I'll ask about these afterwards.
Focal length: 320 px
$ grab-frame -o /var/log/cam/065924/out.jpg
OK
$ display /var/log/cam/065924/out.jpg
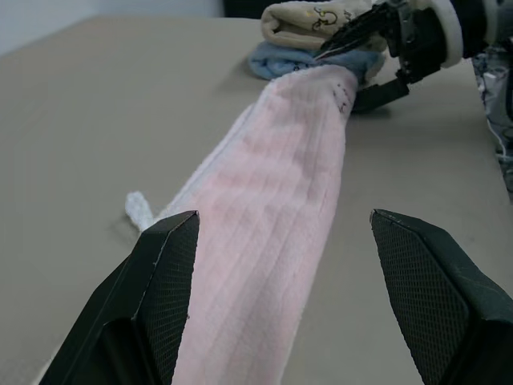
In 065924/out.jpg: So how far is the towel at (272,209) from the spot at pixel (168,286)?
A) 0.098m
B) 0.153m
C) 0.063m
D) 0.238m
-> B
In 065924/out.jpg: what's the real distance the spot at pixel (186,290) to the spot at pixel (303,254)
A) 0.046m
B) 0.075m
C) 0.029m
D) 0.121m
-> D
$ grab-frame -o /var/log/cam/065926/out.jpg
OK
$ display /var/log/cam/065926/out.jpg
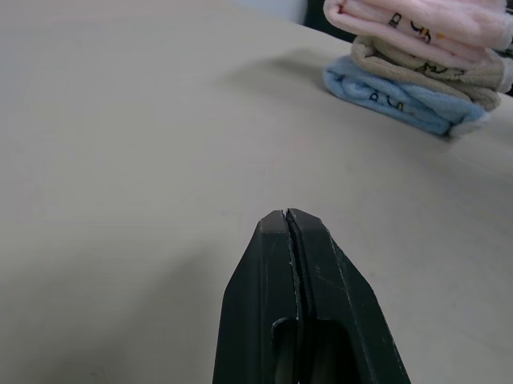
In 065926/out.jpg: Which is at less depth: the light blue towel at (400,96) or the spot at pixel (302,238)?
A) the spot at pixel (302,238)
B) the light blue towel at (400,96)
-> A
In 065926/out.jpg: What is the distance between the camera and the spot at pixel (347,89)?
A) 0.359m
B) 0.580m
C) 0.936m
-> A
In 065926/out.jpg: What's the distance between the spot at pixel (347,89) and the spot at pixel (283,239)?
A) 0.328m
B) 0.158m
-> A
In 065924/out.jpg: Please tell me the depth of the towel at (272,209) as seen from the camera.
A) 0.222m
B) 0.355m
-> A
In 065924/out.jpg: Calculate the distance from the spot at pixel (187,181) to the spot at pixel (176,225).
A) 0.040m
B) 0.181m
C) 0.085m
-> B
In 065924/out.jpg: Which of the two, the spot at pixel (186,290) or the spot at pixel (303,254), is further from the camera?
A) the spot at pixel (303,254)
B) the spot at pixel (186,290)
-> A
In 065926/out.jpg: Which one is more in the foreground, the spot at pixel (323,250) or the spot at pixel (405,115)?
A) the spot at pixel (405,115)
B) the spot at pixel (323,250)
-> B
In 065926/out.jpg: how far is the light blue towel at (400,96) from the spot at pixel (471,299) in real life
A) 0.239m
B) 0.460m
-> A
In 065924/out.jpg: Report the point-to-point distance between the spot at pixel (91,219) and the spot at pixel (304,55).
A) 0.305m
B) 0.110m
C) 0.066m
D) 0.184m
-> A
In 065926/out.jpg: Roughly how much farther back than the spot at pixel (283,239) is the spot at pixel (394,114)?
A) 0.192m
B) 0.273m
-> B
